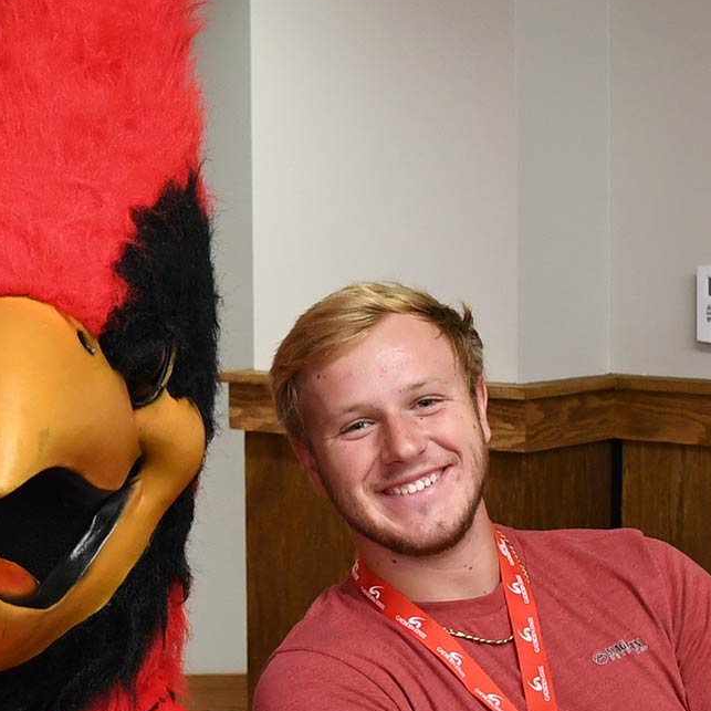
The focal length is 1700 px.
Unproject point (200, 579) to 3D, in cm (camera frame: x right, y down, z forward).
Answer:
(-41, 60, 451)

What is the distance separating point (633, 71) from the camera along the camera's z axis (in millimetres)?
2998

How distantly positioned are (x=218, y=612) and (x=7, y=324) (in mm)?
3354

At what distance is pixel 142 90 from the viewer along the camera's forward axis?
146cm

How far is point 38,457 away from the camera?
4.01ft

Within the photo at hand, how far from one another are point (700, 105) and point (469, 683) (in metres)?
1.62

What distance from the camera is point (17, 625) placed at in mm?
1288

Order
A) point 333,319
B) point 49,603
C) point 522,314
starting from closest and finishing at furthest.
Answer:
point 49,603
point 333,319
point 522,314

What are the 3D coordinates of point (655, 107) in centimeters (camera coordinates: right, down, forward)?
(51, -42, 297)

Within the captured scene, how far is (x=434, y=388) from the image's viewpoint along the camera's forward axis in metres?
1.67

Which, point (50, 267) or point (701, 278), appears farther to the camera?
point (701, 278)

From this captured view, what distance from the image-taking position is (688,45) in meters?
2.93

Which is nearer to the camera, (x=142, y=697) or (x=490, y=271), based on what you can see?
(x=142, y=697)

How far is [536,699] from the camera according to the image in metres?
1.57

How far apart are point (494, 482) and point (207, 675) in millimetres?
1903

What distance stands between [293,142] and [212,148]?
1331mm

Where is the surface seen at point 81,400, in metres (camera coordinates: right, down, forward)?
(-0.21, 0.03, 1.28)

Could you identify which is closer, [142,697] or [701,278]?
[142,697]

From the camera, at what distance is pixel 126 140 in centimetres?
143

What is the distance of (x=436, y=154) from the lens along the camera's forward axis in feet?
9.62

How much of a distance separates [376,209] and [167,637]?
1.64 m

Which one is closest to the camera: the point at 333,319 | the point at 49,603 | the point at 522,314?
the point at 49,603

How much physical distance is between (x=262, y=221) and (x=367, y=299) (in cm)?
152
